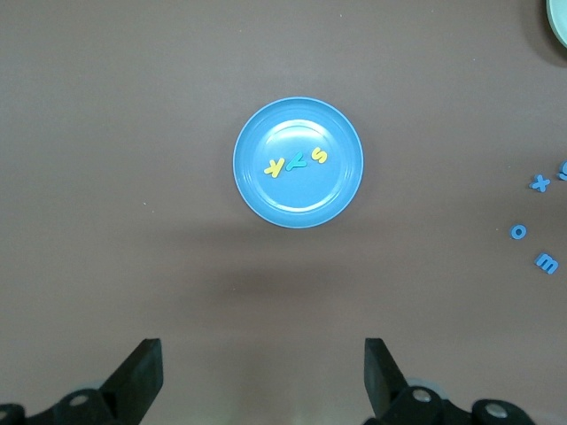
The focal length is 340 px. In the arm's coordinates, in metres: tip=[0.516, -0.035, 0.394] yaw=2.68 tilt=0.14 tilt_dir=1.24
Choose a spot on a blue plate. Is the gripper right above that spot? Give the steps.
Blue plate: pixel (267, 199)
Spot straight below the gripper: (275, 200)
Error right in the image ≈ -0.013 m
Error up in the image ≈ 0.003 m
Image right, in the arm's axes = (cos(yaw), sin(yaw)) = (cos(2.68), sin(2.68)) = (-0.895, 0.445)
Image up, in the arm's axes = (-sin(yaw), cos(yaw)) = (-0.445, -0.895)
Move = error right × image right + error up × image up = -0.013 × (-0.895, 0.445) + 0.003 × (-0.445, -0.895) = (0.010, -0.008) m
New position = tip + move = (0.516, -0.035) + (0.010, -0.008) = (0.526, -0.043) m
Distance to move = √(0.010² + (-0.008)²) = 0.013 m
Lined up (within 0.02 m)? 0.013 < 0.02, so yes
